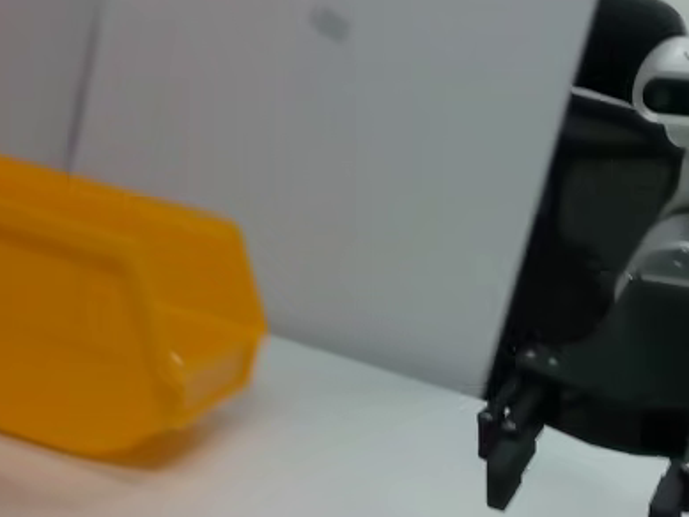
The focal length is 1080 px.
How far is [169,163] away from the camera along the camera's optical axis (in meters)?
0.929

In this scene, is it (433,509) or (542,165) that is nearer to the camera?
(433,509)

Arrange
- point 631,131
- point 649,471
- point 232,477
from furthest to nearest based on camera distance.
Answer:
point 631,131 → point 649,471 → point 232,477

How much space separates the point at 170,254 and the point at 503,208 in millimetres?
326

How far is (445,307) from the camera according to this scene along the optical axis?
0.893 meters

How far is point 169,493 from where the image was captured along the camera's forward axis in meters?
0.537

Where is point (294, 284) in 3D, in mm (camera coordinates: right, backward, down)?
(-42, -916, 22)

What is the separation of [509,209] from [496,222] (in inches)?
0.56

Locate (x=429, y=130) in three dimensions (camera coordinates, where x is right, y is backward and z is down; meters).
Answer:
(0.069, -0.880, -0.105)

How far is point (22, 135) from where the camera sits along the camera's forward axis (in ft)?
2.835

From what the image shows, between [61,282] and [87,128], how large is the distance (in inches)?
17.08

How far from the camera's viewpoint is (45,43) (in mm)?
859

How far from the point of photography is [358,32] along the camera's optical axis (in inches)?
34.85

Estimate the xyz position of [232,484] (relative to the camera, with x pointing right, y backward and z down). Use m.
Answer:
(-0.058, -0.566, 0.118)

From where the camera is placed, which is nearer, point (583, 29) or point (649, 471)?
point (649, 471)

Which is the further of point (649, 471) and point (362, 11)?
point (362, 11)

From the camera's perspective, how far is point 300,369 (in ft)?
2.666

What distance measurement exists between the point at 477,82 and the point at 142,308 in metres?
0.436

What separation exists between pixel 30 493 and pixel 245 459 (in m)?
0.134

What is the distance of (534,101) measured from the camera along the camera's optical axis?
2.832ft

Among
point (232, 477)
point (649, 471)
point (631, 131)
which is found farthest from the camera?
point (631, 131)

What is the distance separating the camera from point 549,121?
86.3 centimetres

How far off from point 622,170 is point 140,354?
1520mm
